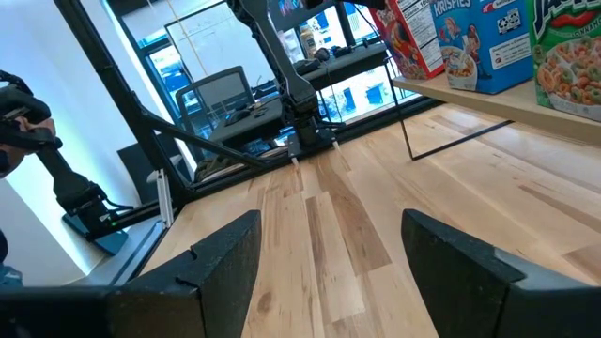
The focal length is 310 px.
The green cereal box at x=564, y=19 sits 17.3 cm from the gripper's fingertips.
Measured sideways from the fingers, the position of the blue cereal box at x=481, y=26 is 12.7 cm right.
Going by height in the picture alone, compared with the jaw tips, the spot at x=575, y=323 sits lower.
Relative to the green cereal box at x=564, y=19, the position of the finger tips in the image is lower.
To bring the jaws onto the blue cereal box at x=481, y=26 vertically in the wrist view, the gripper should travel 7.7 cm up.
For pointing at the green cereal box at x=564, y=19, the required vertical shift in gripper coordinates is up.
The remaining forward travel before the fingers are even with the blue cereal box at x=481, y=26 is 16.9 cm.
